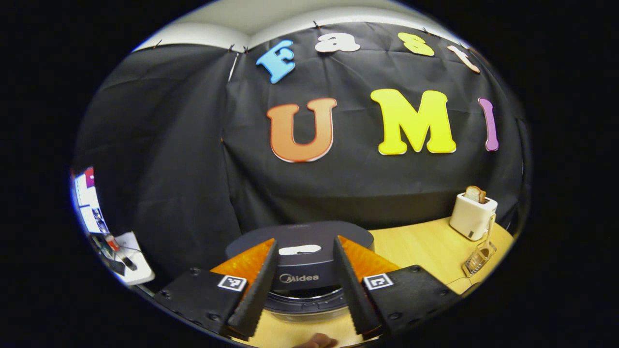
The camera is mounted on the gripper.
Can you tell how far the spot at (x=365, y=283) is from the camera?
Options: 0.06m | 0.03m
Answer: 0.06m
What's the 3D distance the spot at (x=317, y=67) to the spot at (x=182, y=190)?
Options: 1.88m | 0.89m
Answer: 0.89m
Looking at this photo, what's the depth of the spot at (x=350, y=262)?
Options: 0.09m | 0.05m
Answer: 0.09m
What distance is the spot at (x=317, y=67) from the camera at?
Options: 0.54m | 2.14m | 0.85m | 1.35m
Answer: 0.54m
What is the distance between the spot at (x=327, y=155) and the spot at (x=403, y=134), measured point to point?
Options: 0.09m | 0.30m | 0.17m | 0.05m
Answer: 0.30m
